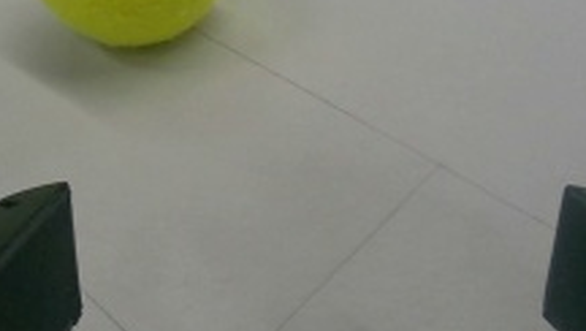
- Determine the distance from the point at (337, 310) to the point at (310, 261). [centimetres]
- Somewhere around 1.5 centimetres.
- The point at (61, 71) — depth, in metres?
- That's 0.196 metres.
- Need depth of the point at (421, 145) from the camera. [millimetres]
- 176 millimetres, roughly.
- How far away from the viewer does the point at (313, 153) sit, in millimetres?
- 173 millimetres.
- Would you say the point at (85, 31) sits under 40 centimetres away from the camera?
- Yes
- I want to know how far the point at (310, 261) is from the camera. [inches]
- The depth is 5.8 inches.
